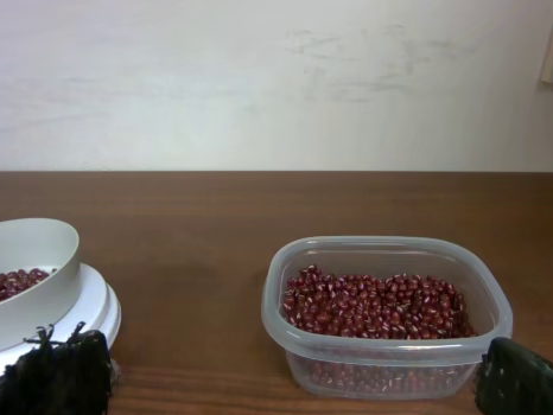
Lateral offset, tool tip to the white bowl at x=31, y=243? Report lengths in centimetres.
23.3 centimetres to the left
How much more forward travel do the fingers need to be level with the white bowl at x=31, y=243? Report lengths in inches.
8.4 inches
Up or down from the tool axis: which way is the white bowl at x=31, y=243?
down
